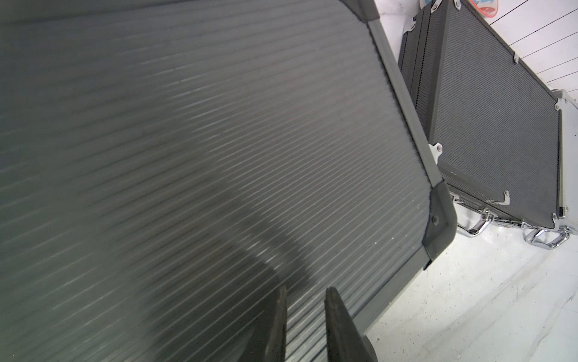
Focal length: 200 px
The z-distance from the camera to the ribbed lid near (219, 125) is 3.7 inches.
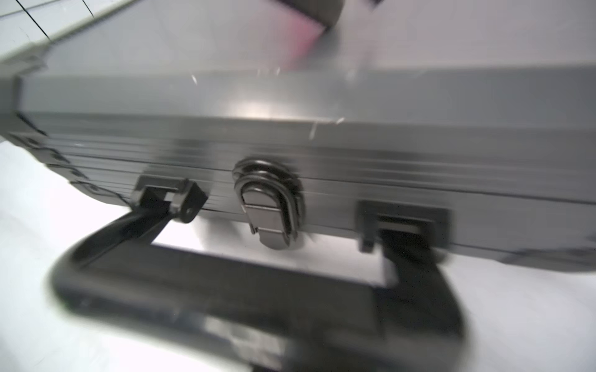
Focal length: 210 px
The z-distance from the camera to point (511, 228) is 3.2 inches.
